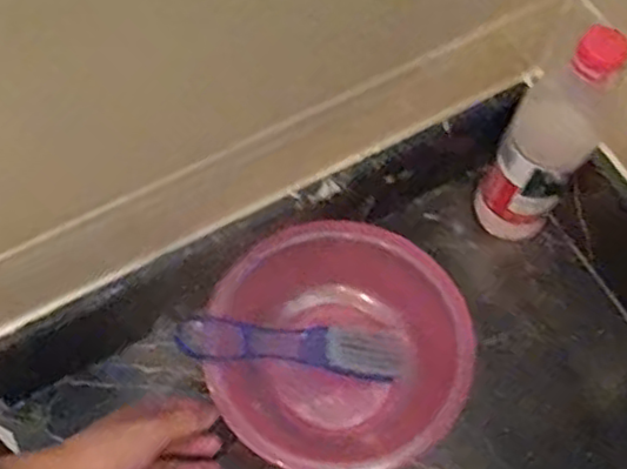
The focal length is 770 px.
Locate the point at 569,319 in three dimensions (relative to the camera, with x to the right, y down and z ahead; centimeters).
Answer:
(22.1, 7.3, 67.0)

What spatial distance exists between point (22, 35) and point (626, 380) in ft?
1.775

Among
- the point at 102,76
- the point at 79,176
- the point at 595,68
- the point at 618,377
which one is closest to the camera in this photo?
the point at 102,76

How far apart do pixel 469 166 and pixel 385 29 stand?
0.240 m

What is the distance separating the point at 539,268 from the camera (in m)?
0.681

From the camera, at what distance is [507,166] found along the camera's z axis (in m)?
0.604

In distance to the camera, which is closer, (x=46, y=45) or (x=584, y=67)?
(x=46, y=45)

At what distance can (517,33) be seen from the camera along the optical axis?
1.924 feet

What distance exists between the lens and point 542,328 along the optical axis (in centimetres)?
67.2

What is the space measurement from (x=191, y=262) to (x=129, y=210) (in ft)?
0.285

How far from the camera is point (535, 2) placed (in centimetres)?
56.8

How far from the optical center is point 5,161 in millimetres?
405

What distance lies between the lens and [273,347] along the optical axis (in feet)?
1.931

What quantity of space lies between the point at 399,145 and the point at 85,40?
1.027 ft

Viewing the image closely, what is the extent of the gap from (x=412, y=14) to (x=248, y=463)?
35.6 centimetres

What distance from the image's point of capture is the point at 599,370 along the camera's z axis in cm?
65.5

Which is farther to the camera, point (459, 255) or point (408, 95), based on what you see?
point (459, 255)

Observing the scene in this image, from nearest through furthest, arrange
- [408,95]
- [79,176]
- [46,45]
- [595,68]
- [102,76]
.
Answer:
1. [46,45]
2. [102,76]
3. [79,176]
4. [595,68]
5. [408,95]

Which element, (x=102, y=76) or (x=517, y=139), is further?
(x=517, y=139)

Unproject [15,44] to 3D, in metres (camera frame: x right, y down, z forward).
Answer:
(-0.133, -0.085, 0.345)

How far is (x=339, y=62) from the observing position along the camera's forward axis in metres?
0.500

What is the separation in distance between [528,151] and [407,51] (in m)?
0.129

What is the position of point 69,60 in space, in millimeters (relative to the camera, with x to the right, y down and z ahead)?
(-116, -83, 369)
